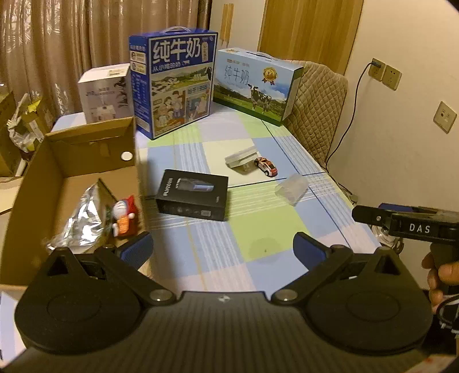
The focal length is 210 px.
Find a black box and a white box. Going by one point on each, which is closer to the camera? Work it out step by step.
Black box: at (194, 193), depth ~ 38.5 cm
White box: at (104, 95), depth ~ 45.8 cm
Comparison: 38.5 < 45.8
Closer to the camera: black box
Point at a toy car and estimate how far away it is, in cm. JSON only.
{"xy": [266, 165], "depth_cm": 50.6}
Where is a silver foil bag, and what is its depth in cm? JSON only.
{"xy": [83, 214], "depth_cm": 29.5}
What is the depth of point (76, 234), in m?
0.272
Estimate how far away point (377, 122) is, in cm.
75.7
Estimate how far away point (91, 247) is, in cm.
26.6
